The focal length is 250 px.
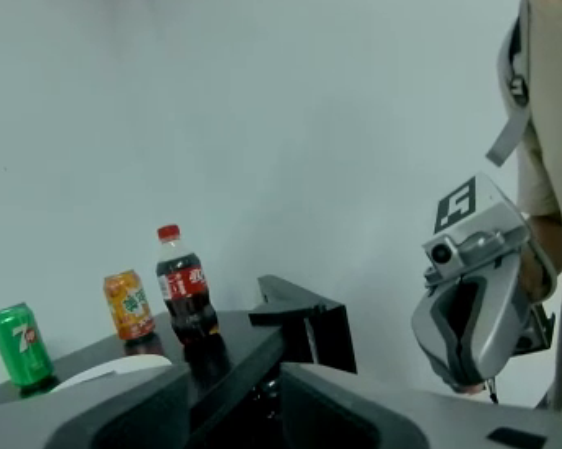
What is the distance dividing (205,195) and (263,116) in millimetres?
291

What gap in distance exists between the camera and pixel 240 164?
2.333 feet

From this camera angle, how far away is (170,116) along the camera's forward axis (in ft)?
2.413

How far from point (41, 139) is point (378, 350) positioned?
1043 mm

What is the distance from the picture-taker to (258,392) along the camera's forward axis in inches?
11.80

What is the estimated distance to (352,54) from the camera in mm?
652

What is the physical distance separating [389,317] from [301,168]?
0.483m

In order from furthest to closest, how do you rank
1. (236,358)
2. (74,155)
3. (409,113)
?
(409,113)
(74,155)
(236,358)

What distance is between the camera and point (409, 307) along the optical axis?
2.140 feet

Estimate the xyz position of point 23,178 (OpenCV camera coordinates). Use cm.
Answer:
(-51.6, -11.1, 34.1)

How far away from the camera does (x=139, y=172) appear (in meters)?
0.691

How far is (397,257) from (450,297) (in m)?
0.499

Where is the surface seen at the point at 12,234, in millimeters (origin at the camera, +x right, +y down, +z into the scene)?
(-496, 6, 298)

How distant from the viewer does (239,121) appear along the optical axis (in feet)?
2.318

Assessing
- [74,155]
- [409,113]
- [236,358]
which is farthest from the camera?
[409,113]

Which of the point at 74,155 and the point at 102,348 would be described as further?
the point at 74,155

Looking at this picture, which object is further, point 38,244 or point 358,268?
point 358,268

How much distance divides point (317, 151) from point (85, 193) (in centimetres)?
61.3

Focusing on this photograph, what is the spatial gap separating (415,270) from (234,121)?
0.663m

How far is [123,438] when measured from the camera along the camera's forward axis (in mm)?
50

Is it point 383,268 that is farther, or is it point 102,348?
point 383,268

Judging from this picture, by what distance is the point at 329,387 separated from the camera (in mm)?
81

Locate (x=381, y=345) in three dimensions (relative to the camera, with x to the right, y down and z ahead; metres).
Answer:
(0.304, 0.344, 0.666)
